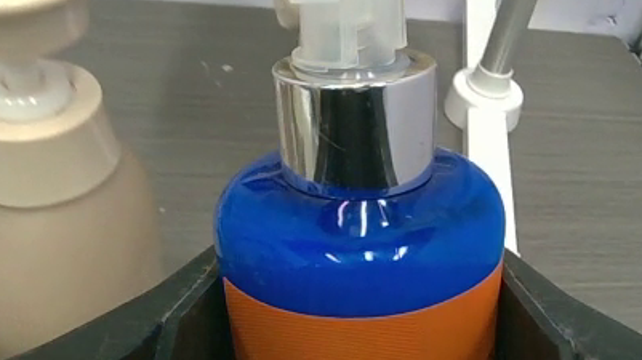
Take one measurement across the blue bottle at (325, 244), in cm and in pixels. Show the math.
Real span ≈ 5.1 cm
Opposite edges: (216, 244), (501, 244)
Span in the image = 501 - 216 = 285 px
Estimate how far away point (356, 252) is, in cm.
10.0
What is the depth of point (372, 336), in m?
0.10
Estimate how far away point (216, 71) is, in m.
0.50
